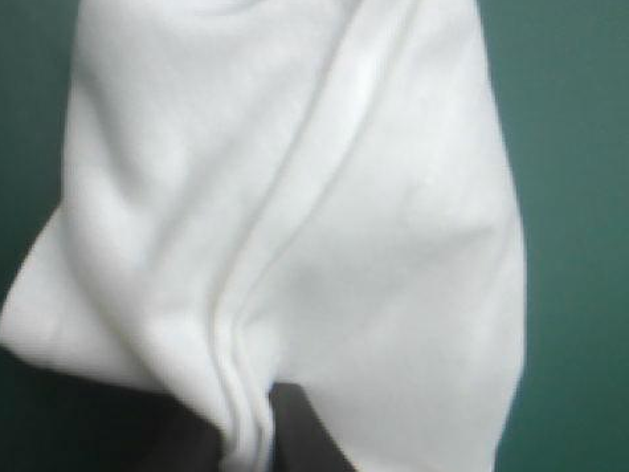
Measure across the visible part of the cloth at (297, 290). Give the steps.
Physical size ≈ 10.2 cm
Edge pixels: (11, 290), (523, 290)
Apparent size = 523 − 11 = 512 px
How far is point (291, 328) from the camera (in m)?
0.121
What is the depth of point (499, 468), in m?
0.146
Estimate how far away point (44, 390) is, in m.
0.125
